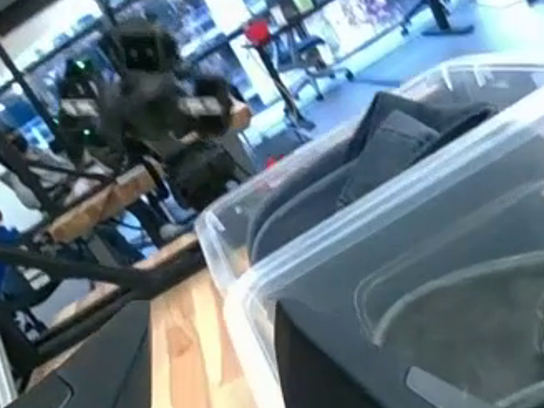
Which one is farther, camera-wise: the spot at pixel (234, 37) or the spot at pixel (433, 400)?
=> spot at pixel (234, 37)
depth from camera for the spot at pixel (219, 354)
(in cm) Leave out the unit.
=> 54.0
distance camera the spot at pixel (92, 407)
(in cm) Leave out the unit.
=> 6.1
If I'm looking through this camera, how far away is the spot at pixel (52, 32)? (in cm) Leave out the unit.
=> 364.3
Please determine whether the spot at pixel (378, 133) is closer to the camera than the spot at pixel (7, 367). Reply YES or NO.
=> YES
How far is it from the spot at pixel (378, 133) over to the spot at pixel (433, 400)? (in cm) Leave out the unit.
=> 37.8
